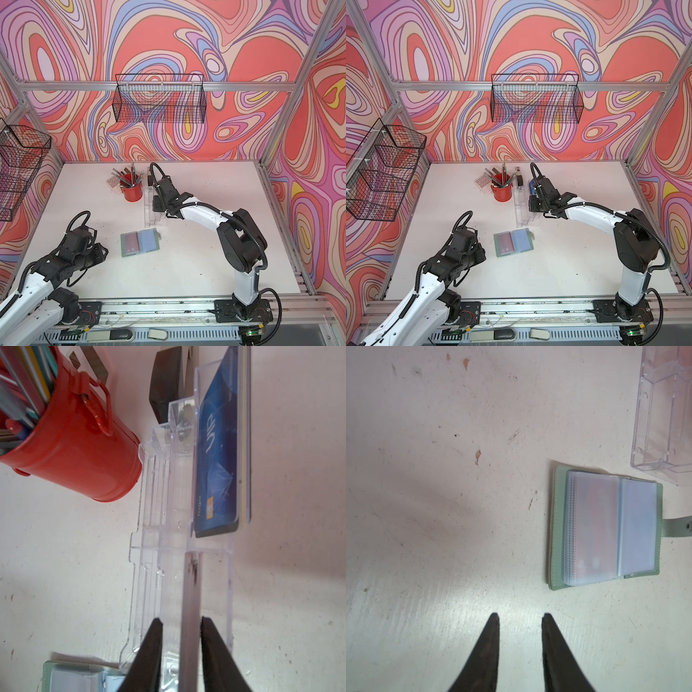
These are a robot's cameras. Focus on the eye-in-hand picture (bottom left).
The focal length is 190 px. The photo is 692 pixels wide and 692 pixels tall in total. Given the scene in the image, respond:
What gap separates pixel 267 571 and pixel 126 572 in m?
0.14

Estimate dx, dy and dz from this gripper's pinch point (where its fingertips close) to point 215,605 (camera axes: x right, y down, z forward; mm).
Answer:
(37, 26, 84)

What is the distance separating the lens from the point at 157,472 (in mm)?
221

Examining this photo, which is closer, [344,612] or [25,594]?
[344,612]

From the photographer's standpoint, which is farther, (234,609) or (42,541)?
(42,541)

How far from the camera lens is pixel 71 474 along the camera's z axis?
0.17 metres

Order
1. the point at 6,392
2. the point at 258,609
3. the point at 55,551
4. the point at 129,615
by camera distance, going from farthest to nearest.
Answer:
the point at 55,551 → the point at 129,615 → the point at 258,609 → the point at 6,392

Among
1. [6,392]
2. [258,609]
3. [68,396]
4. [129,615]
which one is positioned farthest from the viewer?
[129,615]

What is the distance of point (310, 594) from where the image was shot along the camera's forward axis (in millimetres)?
155

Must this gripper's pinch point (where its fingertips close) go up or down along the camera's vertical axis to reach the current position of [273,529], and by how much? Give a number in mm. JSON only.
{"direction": "up", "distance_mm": 41}

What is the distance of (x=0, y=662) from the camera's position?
25.5 cm

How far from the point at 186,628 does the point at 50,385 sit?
152mm

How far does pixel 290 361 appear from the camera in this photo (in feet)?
0.63

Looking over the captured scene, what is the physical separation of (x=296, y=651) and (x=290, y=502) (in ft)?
0.38

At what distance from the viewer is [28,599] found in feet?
0.84

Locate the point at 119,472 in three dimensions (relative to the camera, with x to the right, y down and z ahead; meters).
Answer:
(-0.055, -0.045, 0.202)

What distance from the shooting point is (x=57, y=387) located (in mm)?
125

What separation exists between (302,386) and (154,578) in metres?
0.23

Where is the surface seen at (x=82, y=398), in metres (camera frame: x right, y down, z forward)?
(-0.065, -0.081, 0.141)

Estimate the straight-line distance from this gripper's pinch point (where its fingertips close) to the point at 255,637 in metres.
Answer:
0.11

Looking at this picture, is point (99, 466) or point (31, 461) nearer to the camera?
point (31, 461)

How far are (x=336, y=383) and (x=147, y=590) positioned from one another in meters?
0.26

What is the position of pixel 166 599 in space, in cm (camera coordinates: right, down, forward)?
(-0.7, 7.7, 19.6)

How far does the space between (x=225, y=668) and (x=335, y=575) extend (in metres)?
0.14

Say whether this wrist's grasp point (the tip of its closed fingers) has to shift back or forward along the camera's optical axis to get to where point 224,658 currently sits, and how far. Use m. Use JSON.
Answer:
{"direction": "back", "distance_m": 0.028}

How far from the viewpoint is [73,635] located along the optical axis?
0.23 meters

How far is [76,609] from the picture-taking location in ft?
0.75
